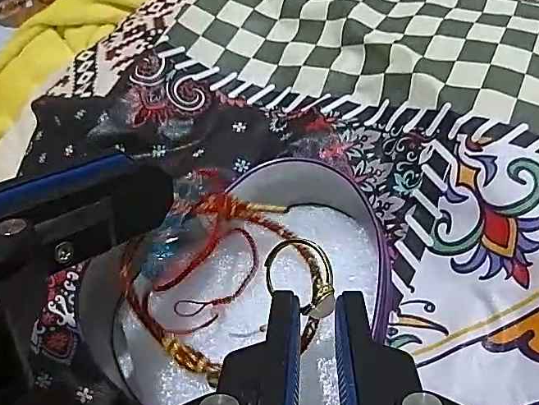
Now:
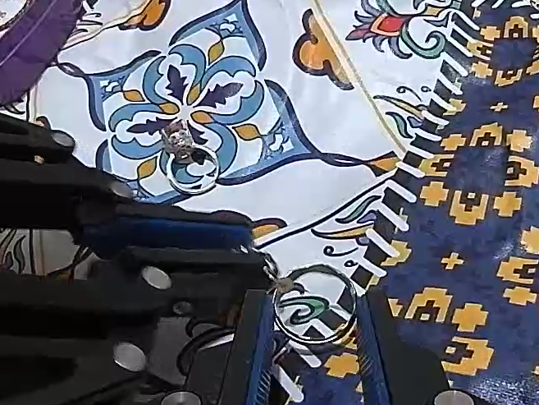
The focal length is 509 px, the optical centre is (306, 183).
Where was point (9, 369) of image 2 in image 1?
out of view
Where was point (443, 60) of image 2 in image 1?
out of view
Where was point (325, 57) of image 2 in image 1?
out of view
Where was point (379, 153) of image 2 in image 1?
out of view
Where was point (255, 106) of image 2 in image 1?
out of view
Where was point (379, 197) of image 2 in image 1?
out of view
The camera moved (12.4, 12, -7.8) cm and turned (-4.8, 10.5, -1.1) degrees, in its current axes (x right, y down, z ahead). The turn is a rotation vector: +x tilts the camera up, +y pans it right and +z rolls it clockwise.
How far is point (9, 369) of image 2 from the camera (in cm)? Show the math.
In image 1: out of view, so can't triangulate
Estimated depth ≈ 8.1 cm
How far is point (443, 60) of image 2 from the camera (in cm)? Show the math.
In image 1: out of view, so can't triangulate
Estimated depth ≈ 20.6 cm
